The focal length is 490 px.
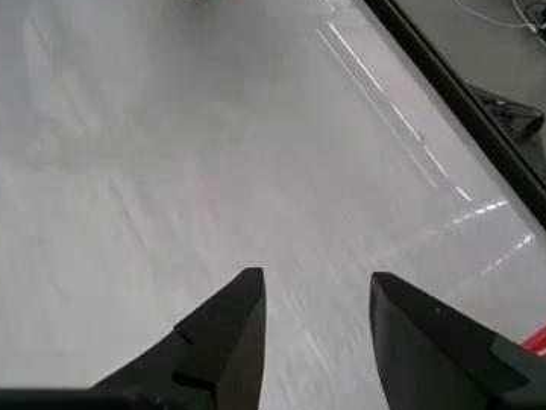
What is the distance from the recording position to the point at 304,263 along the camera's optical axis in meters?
0.335

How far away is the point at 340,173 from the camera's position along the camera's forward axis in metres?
0.401

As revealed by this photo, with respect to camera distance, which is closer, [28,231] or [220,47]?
[28,231]

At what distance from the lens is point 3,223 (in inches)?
11.34

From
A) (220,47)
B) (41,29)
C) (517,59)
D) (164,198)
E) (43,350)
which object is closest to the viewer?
(43,350)

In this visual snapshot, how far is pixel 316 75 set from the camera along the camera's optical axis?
1.531 feet

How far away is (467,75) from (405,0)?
512 millimetres

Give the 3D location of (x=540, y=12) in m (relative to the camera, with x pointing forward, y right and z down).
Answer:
(2.659, 1.462, -1.048)

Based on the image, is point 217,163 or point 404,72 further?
point 404,72

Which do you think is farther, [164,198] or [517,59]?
[517,59]

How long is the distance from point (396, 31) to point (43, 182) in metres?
0.406

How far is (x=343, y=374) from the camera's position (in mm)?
294

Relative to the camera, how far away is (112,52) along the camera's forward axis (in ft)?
1.308

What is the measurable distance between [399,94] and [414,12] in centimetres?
208.5

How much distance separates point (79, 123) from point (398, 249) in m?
0.250

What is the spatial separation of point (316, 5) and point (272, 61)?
0.120 meters

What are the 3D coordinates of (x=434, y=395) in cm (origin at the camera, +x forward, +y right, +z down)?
(7.4, 2.4, 2.9)

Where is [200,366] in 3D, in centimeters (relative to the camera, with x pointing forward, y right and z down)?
(6.4, -0.9, 2.1)

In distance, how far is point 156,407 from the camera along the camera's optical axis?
0.042 m

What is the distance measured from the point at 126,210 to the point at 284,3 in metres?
0.307

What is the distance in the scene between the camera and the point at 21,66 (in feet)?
1.185

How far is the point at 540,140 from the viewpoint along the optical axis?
1.003 m

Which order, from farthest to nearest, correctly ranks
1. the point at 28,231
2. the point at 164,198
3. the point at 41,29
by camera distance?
the point at 41,29 → the point at 164,198 → the point at 28,231
